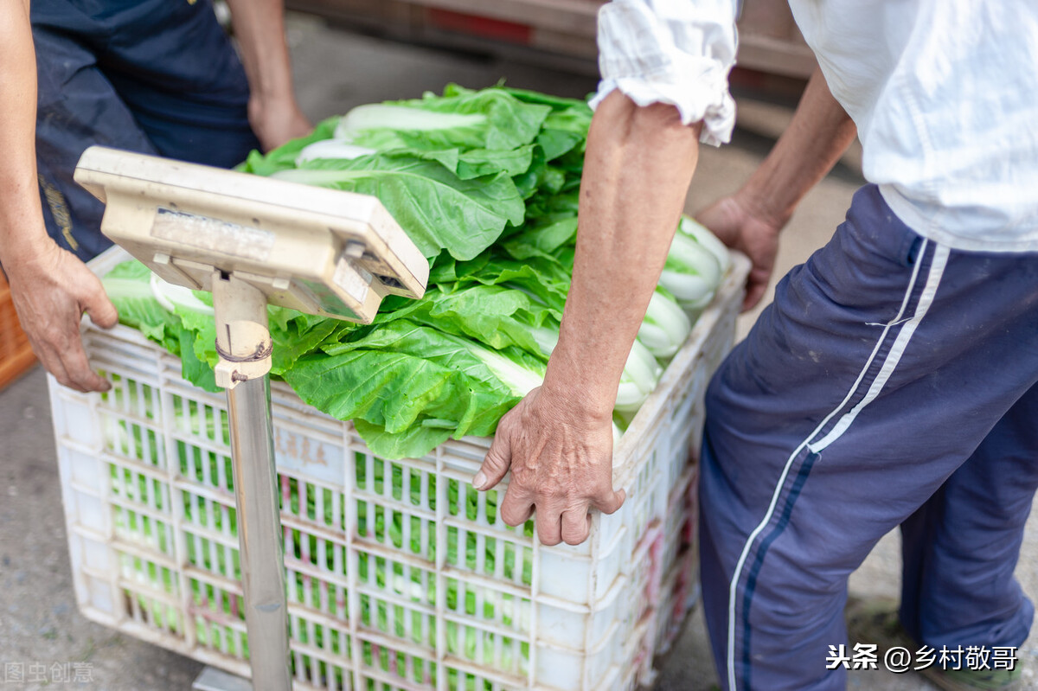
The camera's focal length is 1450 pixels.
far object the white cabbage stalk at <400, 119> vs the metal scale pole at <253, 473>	white cabbage stalk
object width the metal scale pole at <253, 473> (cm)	3.0
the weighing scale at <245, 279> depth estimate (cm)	95.2
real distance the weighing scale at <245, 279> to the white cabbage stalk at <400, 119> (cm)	51.1
